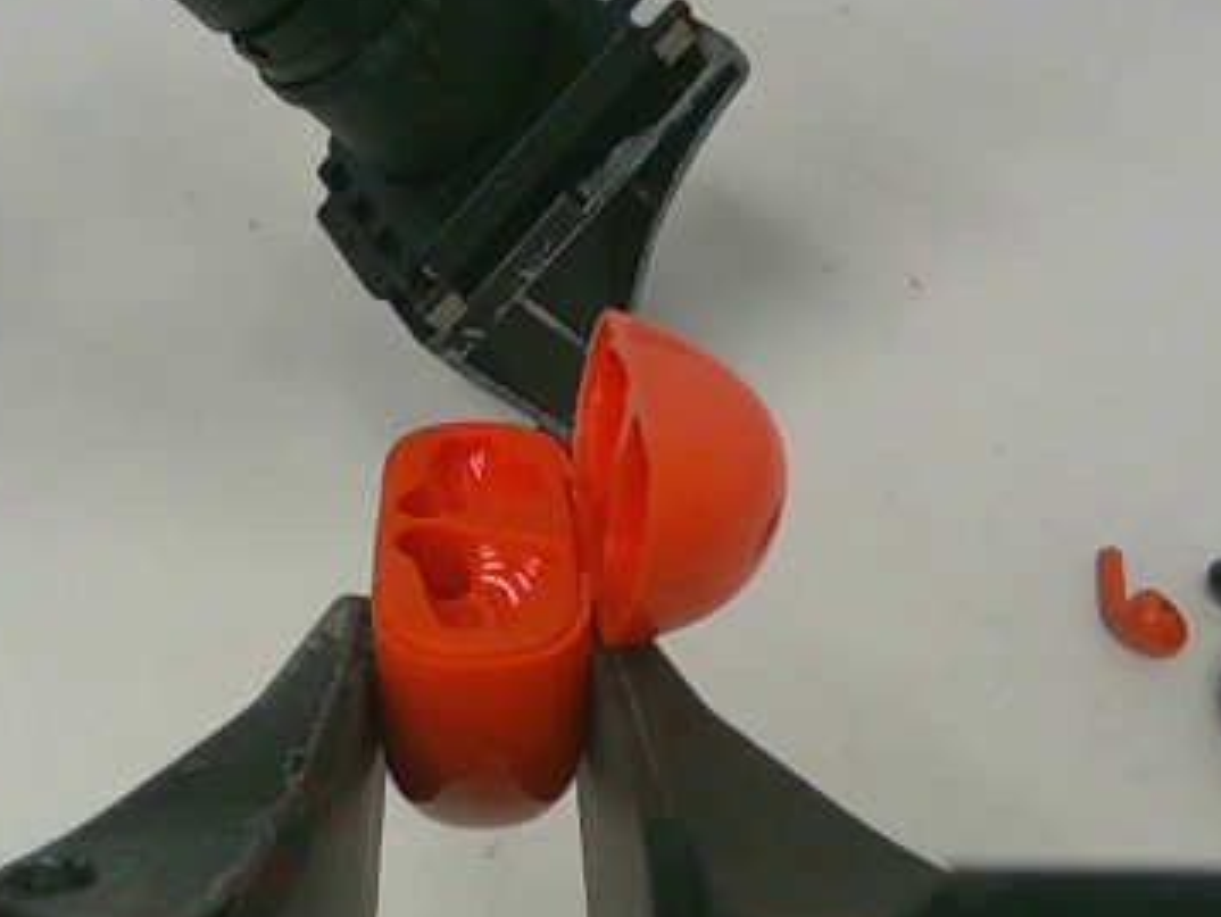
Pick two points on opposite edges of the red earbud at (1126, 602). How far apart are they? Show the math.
Real span ≈ 2.6 cm
Opposite edges: (1096, 572), (1173, 649)
Span in pixels = √((1173 − 1096)² + (649 − 572)²) = 109 px
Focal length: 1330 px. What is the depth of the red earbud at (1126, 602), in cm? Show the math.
Distance from the camera = focal length × real span ÷ span in pixels = 1330 × 2.6 ÷ 109 = 31.7 cm
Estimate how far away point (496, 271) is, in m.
0.307
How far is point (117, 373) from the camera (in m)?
0.444
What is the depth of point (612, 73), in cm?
29.2
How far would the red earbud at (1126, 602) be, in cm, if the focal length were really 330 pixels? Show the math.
Distance from the camera = focal length × real span ÷ span in pixels = 330 × 2.6 ÷ 109 = 7.9 cm
